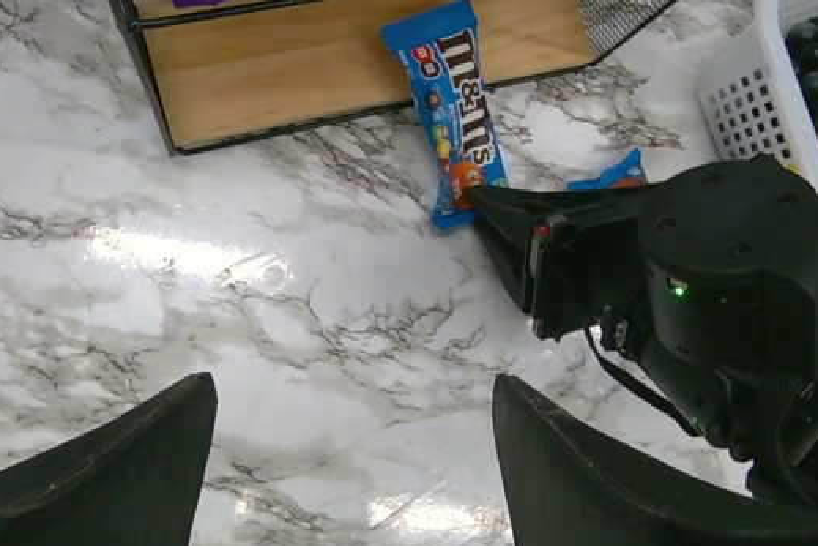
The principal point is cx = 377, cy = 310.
vector from the fingertips to the blue packet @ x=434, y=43, camera axes (x right, y up, z backward), in millimeters? (40, 180, -222)
